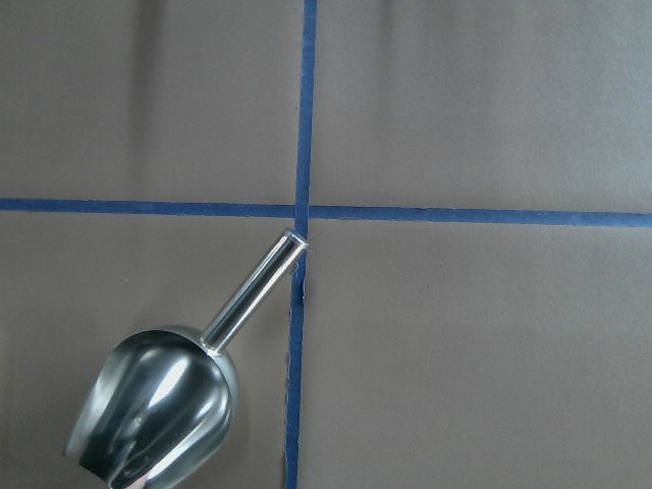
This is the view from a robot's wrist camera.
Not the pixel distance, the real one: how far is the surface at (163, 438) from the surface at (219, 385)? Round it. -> Approx. 5cm.
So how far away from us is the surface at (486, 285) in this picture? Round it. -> Approx. 35cm.
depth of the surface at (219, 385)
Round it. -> Approx. 32cm.
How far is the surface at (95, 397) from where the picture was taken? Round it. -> Approx. 33cm.
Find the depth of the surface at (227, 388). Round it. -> Approx. 32cm.
